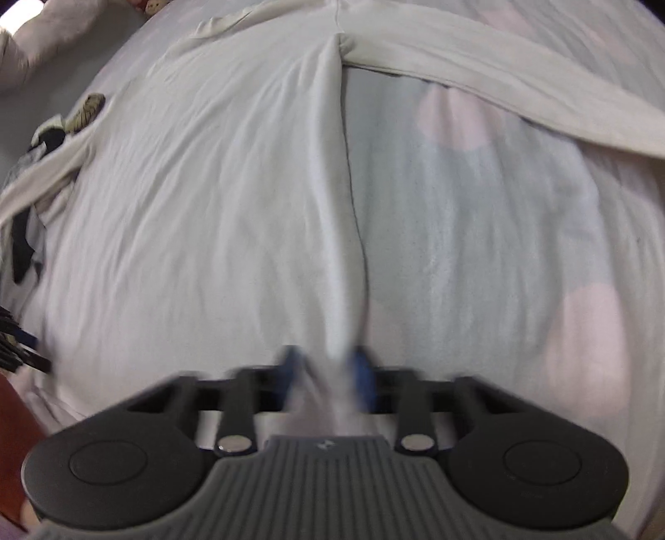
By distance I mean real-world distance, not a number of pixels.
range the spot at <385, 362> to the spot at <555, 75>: 28 centimetres.
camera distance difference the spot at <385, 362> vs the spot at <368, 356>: 4 centimetres.
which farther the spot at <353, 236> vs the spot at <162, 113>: The spot at <162, 113>.
